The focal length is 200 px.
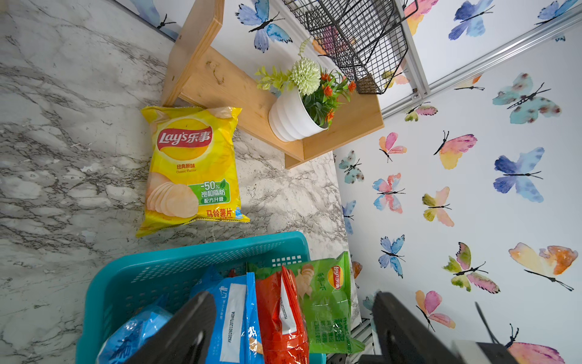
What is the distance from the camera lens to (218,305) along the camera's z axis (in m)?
0.210

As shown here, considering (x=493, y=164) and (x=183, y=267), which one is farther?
(x=493, y=164)

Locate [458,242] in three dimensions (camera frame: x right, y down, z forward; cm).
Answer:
(53.2, 17.2, 65.9)

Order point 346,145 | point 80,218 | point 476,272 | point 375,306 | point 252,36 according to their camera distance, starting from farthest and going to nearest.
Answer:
1. point 346,145
2. point 476,272
3. point 252,36
4. point 80,218
5. point 375,306

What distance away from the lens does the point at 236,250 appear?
0.339 meters

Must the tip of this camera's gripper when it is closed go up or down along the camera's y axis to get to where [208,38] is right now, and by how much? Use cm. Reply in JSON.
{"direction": "up", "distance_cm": 23.1}

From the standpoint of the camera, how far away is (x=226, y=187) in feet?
1.043

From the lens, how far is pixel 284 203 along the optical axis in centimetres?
59.2

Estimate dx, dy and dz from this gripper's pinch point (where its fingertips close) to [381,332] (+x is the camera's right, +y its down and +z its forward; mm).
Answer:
(37, 8, -9)

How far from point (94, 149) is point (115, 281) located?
194 millimetres

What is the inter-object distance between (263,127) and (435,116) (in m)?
0.658

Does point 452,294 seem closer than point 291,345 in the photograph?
No

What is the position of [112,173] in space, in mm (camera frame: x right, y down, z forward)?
(-275, -18, 309)

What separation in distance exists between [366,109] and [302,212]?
13.01 inches

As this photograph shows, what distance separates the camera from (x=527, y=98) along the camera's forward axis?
23.83 inches

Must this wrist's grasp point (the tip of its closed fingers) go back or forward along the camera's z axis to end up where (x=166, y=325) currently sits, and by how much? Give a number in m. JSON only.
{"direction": "back", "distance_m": 0.024}

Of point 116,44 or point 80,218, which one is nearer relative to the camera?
point 80,218

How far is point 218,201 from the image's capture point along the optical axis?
0.310m

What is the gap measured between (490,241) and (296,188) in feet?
1.971

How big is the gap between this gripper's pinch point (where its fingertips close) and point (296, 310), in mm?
195

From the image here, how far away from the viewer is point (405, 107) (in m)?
0.803

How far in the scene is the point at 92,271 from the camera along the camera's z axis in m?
0.270

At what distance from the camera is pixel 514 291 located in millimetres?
566

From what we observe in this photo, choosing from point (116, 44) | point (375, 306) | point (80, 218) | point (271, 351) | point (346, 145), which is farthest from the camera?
point (346, 145)

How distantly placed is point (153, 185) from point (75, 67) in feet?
0.693

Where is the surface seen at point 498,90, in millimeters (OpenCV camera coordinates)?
(653, -285, 650)

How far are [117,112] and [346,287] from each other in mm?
474
